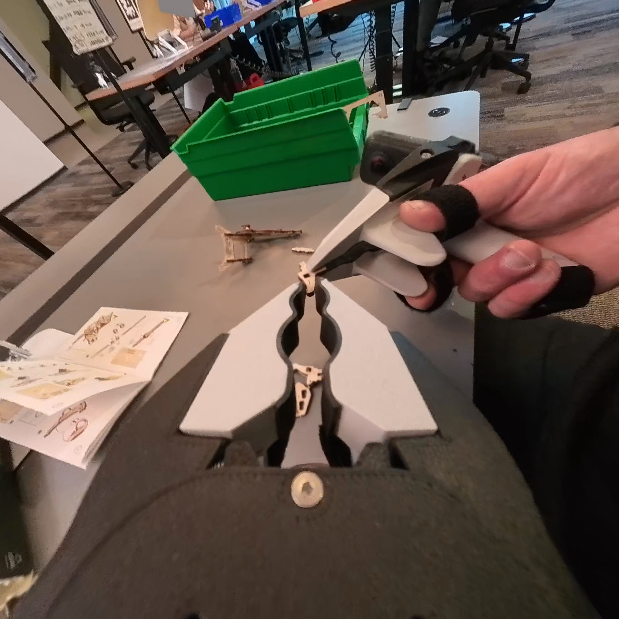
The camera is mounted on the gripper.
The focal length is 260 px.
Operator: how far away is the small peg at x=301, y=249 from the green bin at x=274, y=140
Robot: About 0.173 m, straight-line.
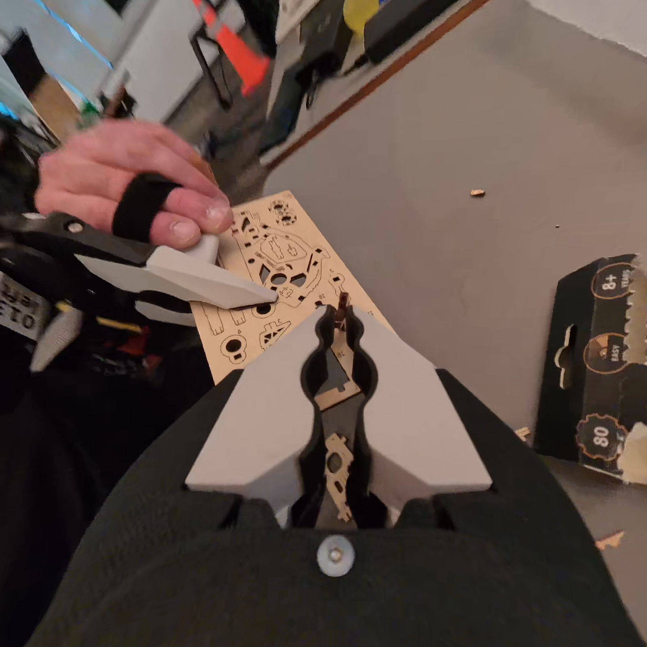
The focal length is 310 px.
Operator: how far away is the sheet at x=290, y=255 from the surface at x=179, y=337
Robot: About 0.292 m, straight-line.
